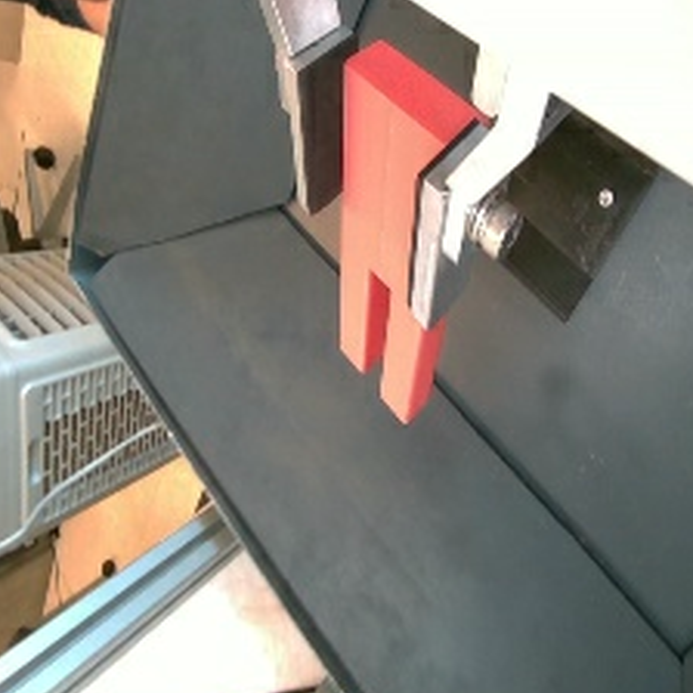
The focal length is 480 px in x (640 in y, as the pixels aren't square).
Looking at this photo, what's the depth of point [539, 184] in cm? Answer in JSON.
Answer:
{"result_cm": 40.3}
Please estimate how far point [100, 109] lies from point [539, 184]. Use cm. Answer in JSON.
Answer:
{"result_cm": 42.7}
depth from camera for point [100, 109]
Use cm. Answer in JSON.
Answer:
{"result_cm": 48.4}
Estimate the distance from the camera to point [286, 47]. Use cm. Answer in JSON.
Answer:
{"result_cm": 12.4}
